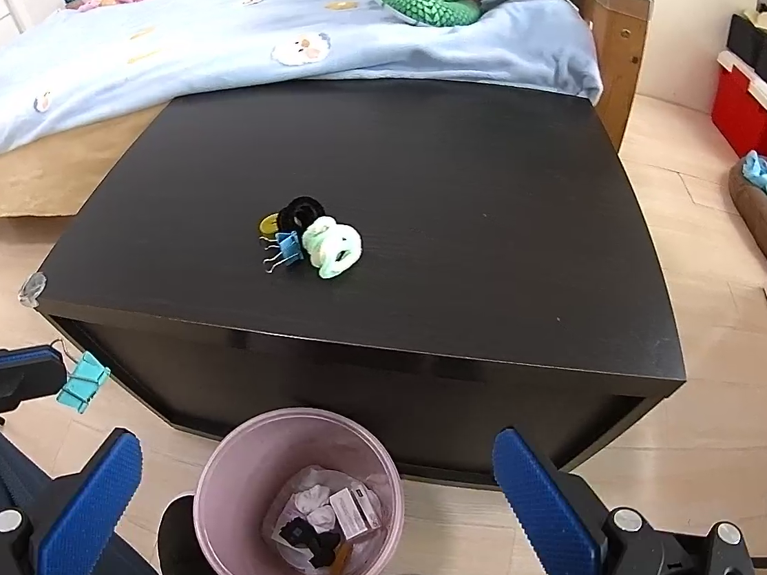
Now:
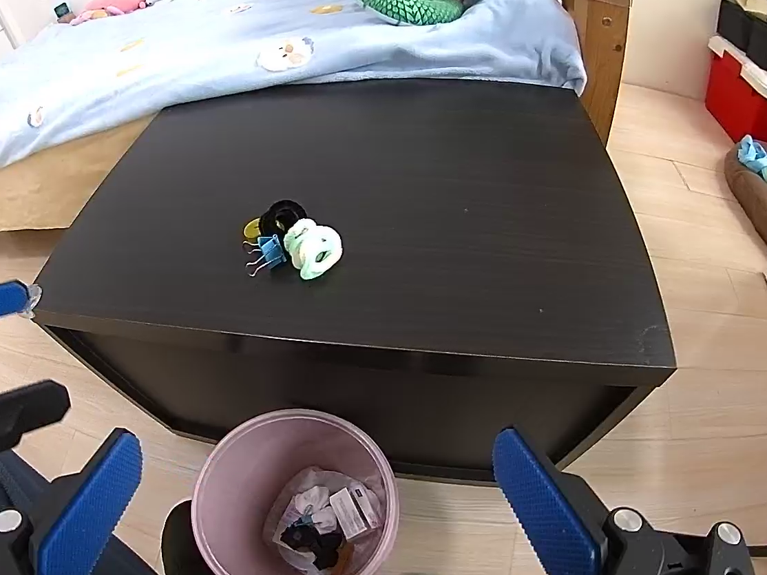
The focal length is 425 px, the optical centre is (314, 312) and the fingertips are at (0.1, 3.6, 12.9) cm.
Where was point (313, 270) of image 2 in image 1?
[333, 269]
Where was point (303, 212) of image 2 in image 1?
[322, 210]
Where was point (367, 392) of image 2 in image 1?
[375, 393]
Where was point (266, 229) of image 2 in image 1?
[284, 225]
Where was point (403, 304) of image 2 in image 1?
[422, 307]
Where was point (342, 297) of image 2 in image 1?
[361, 298]
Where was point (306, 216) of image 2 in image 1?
[326, 214]
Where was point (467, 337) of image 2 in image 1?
[481, 343]
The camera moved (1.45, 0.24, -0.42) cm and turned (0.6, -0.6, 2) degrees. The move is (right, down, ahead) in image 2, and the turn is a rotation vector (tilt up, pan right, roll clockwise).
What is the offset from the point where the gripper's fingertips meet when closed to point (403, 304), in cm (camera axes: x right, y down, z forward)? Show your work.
Same point in image 1: (422, 307)
Lens distortion: small
With the camera's turn undone = (422, 307) rotated by (-0.6, 0.6, -2) degrees = (427, 308)
Shift in x = 427 - 403 = 24 px
Pixels from centre = 427 - 314 = 113 px
Depth = (focal length * move right - pixels from centre * move ahead) / shift = (425 * 1.45 - 113 * (-0.42)) / 24 = (616.25 - (-47.46)) / 24 = 663.71 / 24 = 27.7 cm
Right of the camera = (x - centre x) * depth / focal length = (403 - 314) * 27.7 / 425 = 5.8 cm
Down from the camera = (y - centre y) * depth / focal length = (304 - 312) * 27.7 / 425 = -0.5 cm
From the fingertips = (right, down, depth) - fingertips = (5.8, -0.5, 27.7) - (0.1, 3.6, 12.9) = (5.7, -4.1, 14.8) cm
Between the fingers? no
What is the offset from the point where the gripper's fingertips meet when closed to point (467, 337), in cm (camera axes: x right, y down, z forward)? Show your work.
Same point in image 1: (481, 343)
Lens distortion: too large to triangulate
Depth: about 25.6 cm
Right of the camera: about 9.7 cm
Down from the camera: about 1.6 cm
From the fingertips = (right, down, depth) - fingertips = (9.7, 1.6, 25.6) - (0.1, 3.6, 12.9) = (9.6, -2.0, 12.7) cm
Between the fingers? no
